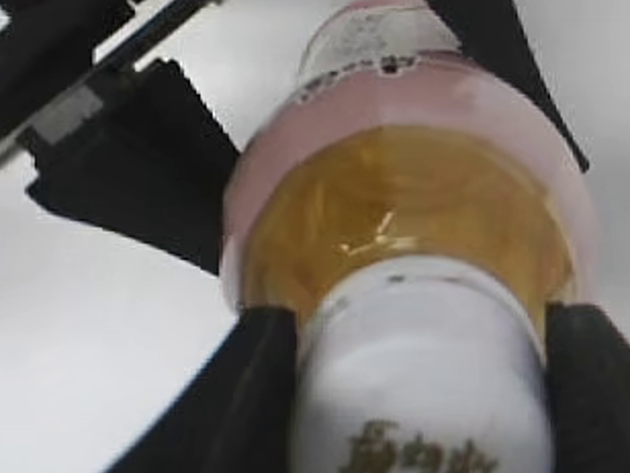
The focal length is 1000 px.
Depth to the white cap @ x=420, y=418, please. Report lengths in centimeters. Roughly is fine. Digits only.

10

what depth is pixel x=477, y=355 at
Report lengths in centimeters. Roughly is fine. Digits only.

10

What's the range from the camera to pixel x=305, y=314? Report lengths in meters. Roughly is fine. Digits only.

0.13

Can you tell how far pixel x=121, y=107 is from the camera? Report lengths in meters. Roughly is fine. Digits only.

0.19

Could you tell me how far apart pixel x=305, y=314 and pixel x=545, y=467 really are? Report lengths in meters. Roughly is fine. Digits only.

0.04

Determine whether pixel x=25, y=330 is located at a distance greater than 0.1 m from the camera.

Yes.

